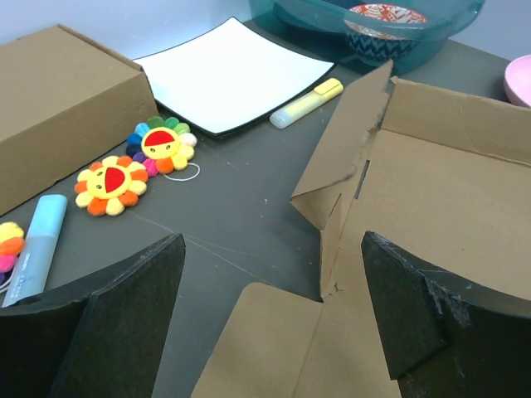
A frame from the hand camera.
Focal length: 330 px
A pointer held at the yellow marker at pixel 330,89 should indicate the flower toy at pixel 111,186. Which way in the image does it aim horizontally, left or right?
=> left
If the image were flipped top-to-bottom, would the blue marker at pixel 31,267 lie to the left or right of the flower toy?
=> left
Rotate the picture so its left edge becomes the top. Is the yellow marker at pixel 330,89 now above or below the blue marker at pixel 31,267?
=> below
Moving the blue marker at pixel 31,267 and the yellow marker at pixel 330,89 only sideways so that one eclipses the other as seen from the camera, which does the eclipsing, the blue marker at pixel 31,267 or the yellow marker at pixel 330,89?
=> the blue marker
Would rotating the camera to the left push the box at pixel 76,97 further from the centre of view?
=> no
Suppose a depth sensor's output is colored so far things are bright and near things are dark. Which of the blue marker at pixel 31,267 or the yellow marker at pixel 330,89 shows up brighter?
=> the yellow marker
